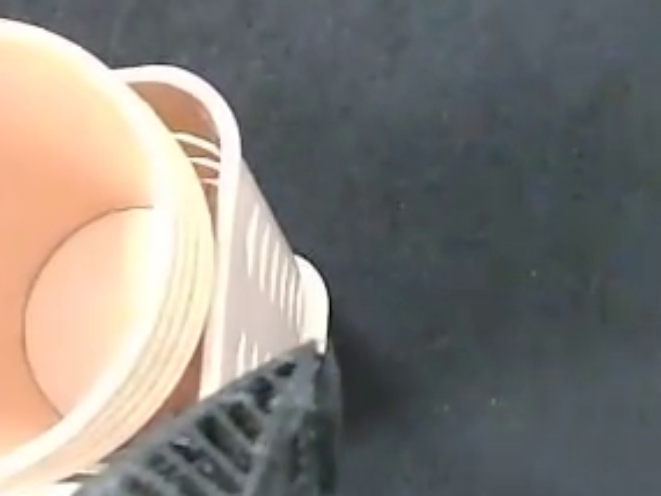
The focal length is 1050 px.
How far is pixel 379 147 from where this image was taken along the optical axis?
342 millimetres

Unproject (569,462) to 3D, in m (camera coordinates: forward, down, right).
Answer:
(0.321, 0.065, 0.073)

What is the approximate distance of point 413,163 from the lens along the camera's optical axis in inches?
13.40

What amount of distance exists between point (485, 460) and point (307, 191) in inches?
4.01

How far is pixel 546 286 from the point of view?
32.9cm

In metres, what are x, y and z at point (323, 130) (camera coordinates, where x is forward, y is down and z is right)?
(0.345, -0.039, -0.002)

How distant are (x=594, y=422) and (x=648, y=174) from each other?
80 millimetres

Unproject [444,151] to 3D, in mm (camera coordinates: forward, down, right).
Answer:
(340, -31, 37)

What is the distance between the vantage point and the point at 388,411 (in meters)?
0.330

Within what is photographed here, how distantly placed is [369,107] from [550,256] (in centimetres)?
7.6

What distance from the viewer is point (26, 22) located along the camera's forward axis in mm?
363

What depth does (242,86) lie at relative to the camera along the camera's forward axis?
1.151 ft

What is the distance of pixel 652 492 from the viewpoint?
12.47 inches

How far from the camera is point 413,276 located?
0.335 meters

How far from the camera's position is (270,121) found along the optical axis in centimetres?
34.8

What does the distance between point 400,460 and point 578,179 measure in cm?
10.5

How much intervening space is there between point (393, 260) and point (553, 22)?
0.095m

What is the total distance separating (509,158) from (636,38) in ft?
0.192
